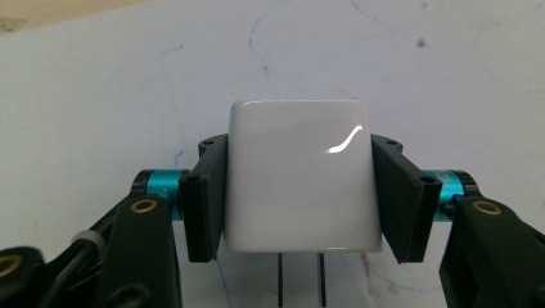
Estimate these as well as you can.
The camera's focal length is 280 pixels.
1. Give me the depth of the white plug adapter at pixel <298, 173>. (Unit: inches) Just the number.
3.4
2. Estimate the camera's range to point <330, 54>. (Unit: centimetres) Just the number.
15.9
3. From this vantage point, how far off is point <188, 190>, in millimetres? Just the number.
71
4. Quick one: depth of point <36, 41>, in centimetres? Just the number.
16.6
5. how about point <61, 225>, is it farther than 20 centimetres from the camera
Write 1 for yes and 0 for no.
0
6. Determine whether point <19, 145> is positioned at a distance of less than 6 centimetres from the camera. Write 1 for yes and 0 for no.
0
